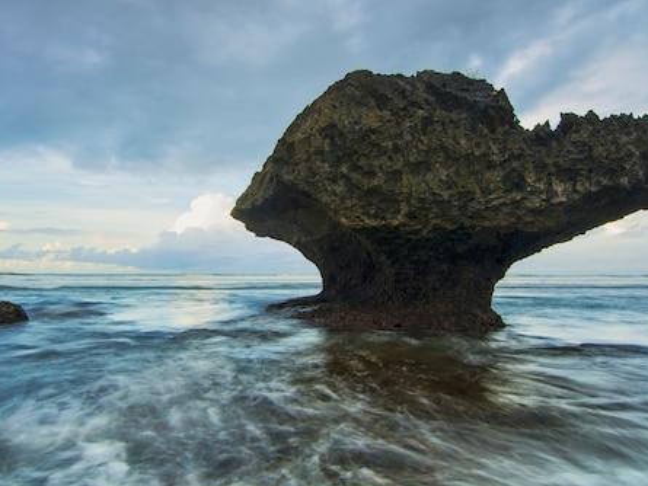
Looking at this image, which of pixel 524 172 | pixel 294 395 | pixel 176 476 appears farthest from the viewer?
pixel 524 172

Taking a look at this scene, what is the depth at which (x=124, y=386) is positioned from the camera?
18.5ft

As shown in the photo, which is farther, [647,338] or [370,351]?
[647,338]

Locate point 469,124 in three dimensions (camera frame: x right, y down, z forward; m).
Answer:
(3.00, -2.47, 9.82)

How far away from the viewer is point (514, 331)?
38.0 feet

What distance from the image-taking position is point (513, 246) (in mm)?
11153

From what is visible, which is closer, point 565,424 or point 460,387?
point 565,424

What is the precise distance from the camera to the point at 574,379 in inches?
256

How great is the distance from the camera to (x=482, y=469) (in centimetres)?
339

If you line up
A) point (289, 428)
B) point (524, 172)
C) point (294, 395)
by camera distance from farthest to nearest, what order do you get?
point (524, 172), point (294, 395), point (289, 428)

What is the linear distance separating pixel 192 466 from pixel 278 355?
4410 mm

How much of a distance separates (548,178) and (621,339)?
432 centimetres

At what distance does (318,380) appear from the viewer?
595 cm

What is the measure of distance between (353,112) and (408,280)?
4.29 metres

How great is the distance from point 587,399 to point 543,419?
1223mm

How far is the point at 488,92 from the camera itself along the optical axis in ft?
36.2

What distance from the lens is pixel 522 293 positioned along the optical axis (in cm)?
3284

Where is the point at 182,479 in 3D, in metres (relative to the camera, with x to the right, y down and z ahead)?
(-1.04, 1.75, 3.10)

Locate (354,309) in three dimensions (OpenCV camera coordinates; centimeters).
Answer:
(78, 178, 1184)

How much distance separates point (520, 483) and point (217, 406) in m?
3.07

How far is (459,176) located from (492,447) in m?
6.63

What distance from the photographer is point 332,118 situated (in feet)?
31.8

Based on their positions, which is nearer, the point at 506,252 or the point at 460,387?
the point at 460,387
